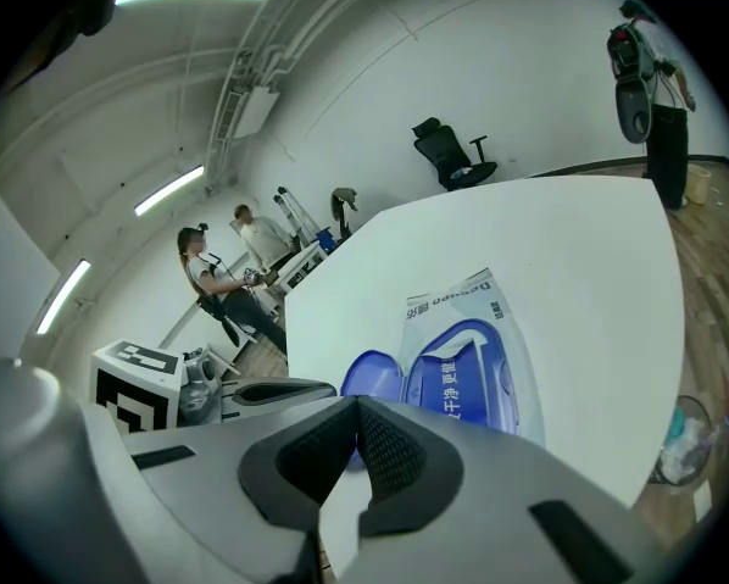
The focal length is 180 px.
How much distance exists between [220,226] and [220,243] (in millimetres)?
373

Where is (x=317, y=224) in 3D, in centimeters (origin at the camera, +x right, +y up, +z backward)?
(-93.7, 136.0, -354.4)

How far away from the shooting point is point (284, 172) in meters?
2.878

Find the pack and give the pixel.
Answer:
(487, 340)

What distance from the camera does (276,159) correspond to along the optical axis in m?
2.722

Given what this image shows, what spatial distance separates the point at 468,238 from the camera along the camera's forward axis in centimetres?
28.1

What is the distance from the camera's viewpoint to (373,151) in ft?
7.137

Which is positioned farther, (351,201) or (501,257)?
(351,201)

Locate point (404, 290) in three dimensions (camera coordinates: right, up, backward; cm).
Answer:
(6.1, 0.2, -27.8)

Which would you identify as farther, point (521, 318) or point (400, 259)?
point (400, 259)

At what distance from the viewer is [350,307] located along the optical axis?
0.338m

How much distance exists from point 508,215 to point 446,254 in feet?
0.442

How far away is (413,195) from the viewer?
95.50 inches

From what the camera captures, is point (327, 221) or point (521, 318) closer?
point (521, 318)

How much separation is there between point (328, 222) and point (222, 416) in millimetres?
3647

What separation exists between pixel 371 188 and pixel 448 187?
1.208 meters

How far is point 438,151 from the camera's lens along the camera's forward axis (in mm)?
1708

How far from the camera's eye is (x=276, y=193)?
3291mm
